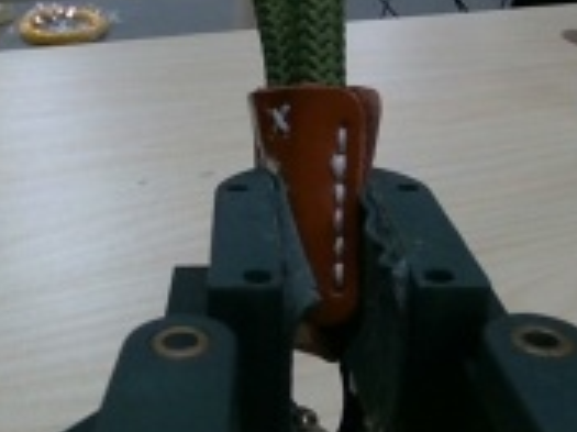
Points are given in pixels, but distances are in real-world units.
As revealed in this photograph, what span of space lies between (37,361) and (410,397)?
0.668 feet

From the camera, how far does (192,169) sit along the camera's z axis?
1.224 ft

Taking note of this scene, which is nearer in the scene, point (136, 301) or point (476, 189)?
point (136, 301)

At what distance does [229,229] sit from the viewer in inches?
3.44

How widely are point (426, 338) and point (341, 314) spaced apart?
0.020 meters

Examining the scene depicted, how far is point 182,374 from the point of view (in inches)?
2.61

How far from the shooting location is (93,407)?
9.46 inches

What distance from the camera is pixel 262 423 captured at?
81 millimetres

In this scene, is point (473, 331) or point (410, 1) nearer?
point (473, 331)

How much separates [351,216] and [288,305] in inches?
0.97

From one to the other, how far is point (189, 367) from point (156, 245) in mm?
255

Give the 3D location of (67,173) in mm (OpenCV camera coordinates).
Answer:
(-113, -22, 361)

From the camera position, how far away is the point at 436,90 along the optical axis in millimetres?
481

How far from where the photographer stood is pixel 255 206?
9.3 cm

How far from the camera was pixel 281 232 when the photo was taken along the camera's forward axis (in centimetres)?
9.0

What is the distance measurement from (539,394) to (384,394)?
25 mm

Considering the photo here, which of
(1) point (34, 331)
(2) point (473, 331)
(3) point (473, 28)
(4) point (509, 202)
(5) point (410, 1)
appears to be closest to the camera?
(2) point (473, 331)

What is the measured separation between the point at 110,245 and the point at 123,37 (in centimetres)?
217.1

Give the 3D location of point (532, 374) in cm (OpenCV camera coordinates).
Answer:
(2.2, 1.4, 6.7)

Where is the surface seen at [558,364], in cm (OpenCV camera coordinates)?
(2.5, 1.4, 6.9)

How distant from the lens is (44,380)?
0.248m

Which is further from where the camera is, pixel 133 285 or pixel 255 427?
pixel 133 285

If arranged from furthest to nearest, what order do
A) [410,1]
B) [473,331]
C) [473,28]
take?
[410,1], [473,28], [473,331]
